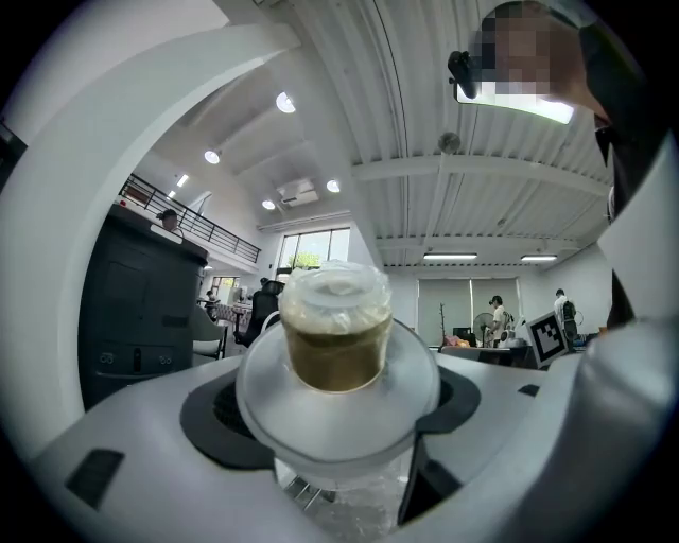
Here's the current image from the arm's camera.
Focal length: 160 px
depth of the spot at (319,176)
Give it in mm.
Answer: 5201
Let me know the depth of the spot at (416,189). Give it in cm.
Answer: 198.5
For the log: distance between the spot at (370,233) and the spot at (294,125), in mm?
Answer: 3926
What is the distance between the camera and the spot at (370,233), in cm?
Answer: 289.9
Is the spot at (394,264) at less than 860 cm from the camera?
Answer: Yes.
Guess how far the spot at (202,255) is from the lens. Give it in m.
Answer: 0.544
